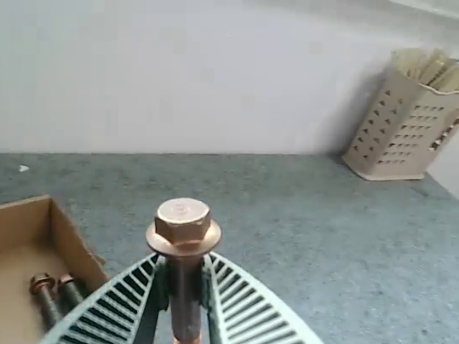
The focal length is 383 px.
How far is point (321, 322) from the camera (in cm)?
37.3
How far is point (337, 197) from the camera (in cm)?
56.4
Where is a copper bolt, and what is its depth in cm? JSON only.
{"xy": [184, 229], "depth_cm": 11.2}
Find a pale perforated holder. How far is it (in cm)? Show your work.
Location: (408, 115)
Edge pixels: (380, 180), (429, 87)
Size in the image = √((429 - 380)² + (180 - 87)²) = 105 px
Real size ≈ 16.1 cm
Distance from the camera = focal length · real size / size in the image = 383 · 16.1 / 105 = 58.7 cm
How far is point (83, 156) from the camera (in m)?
0.483
